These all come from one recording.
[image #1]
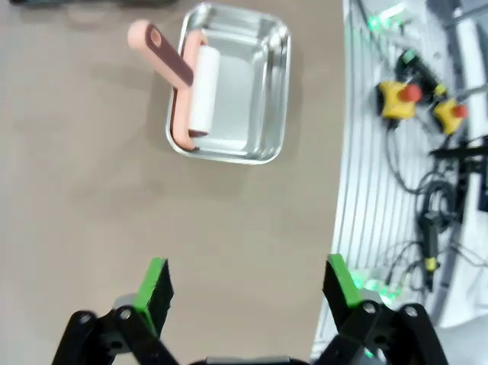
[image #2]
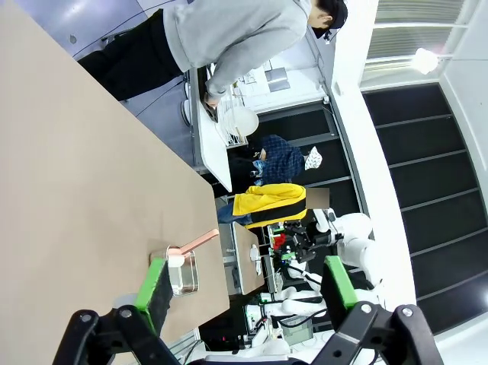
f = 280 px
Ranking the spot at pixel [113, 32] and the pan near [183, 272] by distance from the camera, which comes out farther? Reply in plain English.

I think the spot at pixel [113, 32].

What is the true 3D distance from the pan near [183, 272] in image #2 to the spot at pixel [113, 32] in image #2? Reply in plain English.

Around 2283 millimetres.

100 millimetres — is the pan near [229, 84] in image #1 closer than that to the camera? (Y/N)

N.

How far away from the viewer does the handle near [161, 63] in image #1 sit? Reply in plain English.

Around 196 millimetres.

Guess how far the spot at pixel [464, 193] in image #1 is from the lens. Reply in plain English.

Roughly 638 millimetres from the viewpoint.

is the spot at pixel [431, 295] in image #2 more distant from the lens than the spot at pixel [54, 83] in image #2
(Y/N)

Y.

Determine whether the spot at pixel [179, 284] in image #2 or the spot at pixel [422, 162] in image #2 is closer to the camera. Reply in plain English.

The spot at pixel [179, 284] in image #2 sits closer.

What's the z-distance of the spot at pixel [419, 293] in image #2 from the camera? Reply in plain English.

The spot at pixel [419, 293] in image #2 sits about 3766 millimetres away.

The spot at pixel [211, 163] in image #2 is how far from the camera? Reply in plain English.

I'd say 1524 millimetres.

